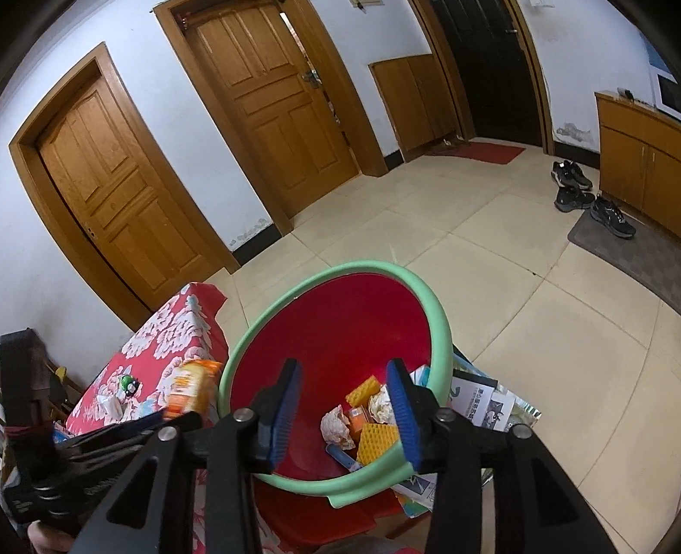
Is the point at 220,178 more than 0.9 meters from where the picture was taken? Yes
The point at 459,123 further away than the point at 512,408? Yes
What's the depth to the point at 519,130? 1.58 meters
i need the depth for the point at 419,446 0.07 meters
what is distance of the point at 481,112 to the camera 1.81 meters
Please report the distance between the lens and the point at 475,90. 1.69 meters
